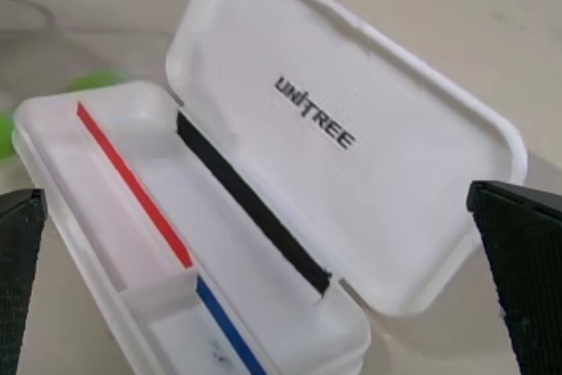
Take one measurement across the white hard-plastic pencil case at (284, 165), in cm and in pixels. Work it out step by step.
Actual size ≈ 14.8 cm
Edge pixels: (99, 308), (420, 61)
Size in the image = sqrt((420 - 99)^2 + (308 - 61)^2) = 405 px
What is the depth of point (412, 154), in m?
0.222
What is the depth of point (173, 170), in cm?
30.6
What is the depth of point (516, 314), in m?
0.087
